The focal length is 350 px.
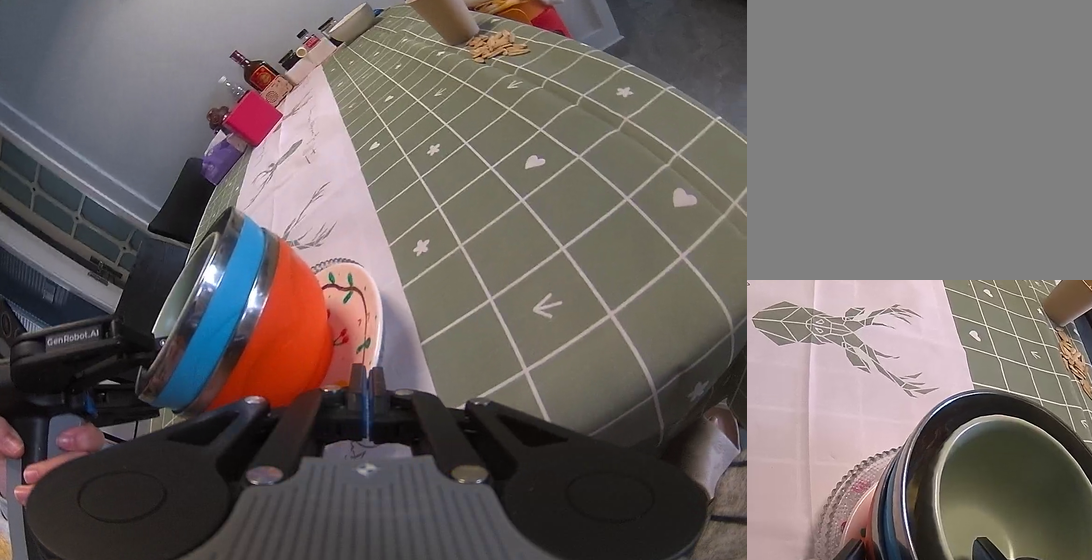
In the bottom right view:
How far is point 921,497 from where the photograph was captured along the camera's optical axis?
0.404ft

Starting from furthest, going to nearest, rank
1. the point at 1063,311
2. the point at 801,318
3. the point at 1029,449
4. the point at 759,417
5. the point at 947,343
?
the point at 1063,311 → the point at 947,343 → the point at 801,318 → the point at 759,417 → the point at 1029,449

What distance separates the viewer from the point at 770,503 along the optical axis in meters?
0.20

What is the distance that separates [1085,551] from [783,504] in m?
0.18

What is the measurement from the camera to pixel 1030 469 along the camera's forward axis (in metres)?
0.17

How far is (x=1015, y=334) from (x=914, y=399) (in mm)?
205

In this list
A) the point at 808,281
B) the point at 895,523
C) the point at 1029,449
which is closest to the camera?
the point at 895,523

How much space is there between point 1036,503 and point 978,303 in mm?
312

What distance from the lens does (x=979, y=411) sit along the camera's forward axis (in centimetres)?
15.6

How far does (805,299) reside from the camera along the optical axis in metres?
0.29

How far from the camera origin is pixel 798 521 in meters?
0.20

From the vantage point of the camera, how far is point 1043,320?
48.6 cm

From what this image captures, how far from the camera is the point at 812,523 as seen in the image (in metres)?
0.20

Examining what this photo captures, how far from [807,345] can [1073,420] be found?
1.017 ft

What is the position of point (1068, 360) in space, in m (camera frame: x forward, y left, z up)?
(0.467, -0.209, 0.089)

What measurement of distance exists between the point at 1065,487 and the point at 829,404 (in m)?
0.17

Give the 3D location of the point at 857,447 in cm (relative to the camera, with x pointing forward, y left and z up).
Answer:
(24.5, 4.3, -1.9)

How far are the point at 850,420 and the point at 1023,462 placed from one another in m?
0.13

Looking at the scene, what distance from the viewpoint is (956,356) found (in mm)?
345

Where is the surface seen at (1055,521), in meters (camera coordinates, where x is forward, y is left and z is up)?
(0.170, -0.071, -0.052)

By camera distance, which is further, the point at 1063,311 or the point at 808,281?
the point at 1063,311

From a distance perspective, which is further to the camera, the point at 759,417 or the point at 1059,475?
the point at 759,417

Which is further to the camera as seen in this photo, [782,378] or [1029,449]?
[782,378]
